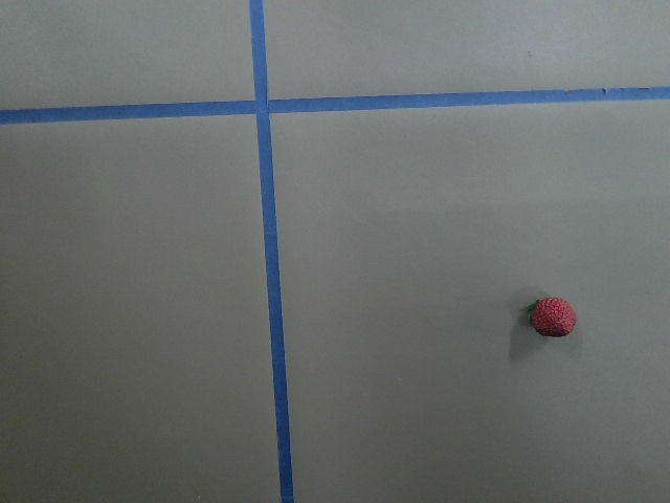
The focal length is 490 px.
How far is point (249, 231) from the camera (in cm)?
36.2
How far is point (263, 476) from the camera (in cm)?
37.4
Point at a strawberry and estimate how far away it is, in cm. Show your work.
Pixel: (552, 313)
Edge pixels: (552, 298), (552, 335)
Span in the image = 335 - 298 = 37 px
Physical span ≈ 2.9 cm
Depth = focal length · physical span / span in the image = 490 · 2.9 / 37 = 38.4 cm
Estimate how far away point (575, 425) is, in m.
0.392
